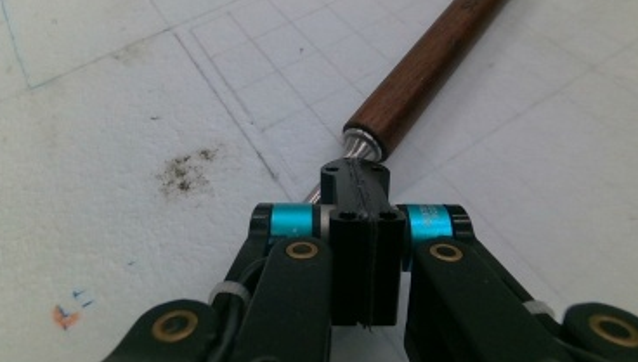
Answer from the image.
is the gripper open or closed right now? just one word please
closed
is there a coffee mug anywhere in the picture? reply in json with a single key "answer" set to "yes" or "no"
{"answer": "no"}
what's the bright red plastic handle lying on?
the handle is actually brown and looks wooden, and it's over a white surface with faint lines drawn on it.
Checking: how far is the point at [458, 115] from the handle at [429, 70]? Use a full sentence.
The estimated distance from the handle at [429, 70] to the point at [458, 115] is 2.1 centimetres.
